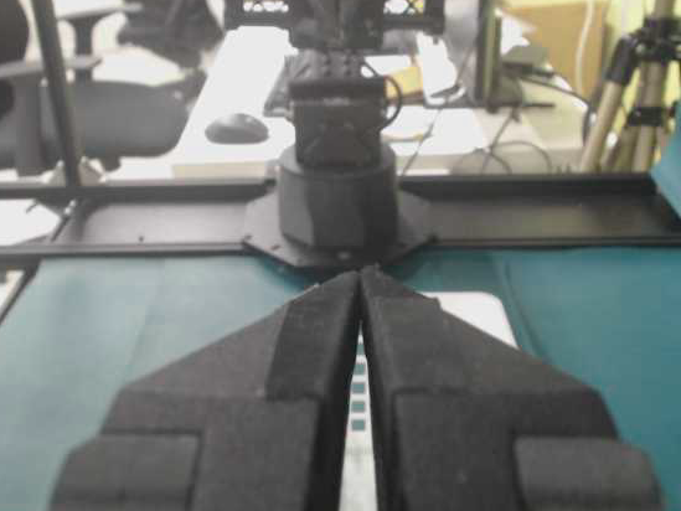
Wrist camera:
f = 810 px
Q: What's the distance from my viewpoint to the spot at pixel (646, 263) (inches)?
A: 28.7
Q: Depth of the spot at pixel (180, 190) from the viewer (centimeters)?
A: 86.4
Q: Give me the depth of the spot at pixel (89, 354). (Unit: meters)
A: 0.618
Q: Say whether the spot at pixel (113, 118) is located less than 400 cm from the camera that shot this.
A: Yes.
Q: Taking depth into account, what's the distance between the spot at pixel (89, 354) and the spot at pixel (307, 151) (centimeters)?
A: 23.5
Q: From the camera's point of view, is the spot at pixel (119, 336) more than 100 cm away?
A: No.
